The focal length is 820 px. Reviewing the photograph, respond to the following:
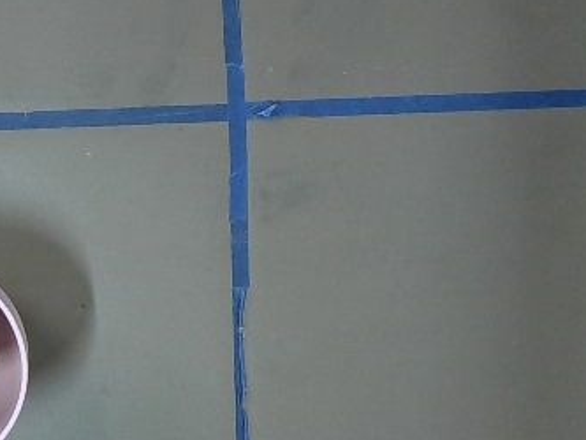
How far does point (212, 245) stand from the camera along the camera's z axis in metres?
0.464

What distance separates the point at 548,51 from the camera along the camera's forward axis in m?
0.466

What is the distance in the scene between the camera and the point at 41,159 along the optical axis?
1.467 ft

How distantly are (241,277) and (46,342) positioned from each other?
0.119 m

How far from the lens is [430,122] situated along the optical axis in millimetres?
465

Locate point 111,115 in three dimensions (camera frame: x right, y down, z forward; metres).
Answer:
(-0.101, -0.058, 0.447)

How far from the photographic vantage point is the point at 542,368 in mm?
496

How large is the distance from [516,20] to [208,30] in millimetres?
171

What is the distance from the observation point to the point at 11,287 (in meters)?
0.458

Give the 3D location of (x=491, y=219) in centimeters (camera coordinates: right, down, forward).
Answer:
(11.3, -0.1, 47.8)

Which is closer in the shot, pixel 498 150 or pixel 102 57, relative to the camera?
pixel 102 57

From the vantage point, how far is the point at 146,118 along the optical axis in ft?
1.474

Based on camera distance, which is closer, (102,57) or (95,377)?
(102,57)

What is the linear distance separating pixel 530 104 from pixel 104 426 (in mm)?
306

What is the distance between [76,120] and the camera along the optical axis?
44.6 centimetres

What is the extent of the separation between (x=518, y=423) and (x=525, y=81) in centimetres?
20.0

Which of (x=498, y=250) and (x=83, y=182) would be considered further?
(x=498, y=250)

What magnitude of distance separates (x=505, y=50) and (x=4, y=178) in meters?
0.289

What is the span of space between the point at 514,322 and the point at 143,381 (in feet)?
0.715

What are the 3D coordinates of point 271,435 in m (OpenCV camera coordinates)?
(-0.013, 0.127, 0.487)

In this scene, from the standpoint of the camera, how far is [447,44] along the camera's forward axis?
0.460m
